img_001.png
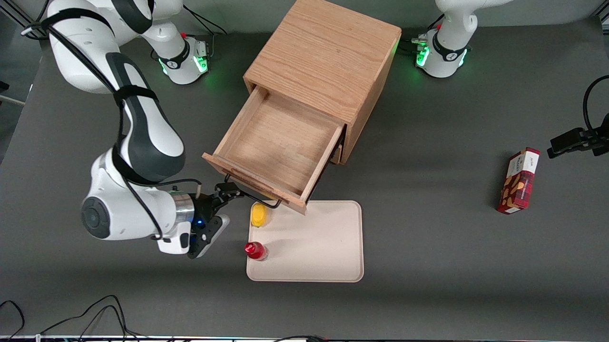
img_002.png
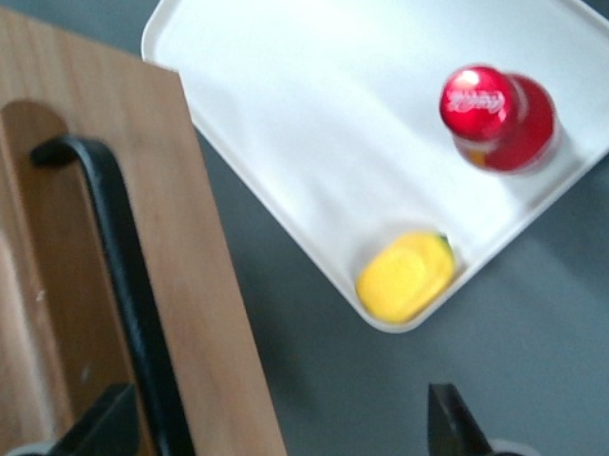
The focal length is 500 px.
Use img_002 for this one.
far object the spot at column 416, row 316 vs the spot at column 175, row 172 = spot at column 416, row 316
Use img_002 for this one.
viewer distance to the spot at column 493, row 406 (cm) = 38
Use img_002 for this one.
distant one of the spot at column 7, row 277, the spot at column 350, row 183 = spot at column 350, row 183
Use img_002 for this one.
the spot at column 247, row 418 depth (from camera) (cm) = 22
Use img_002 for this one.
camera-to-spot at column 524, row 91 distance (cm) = 24
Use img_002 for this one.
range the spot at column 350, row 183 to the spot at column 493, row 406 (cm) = 21
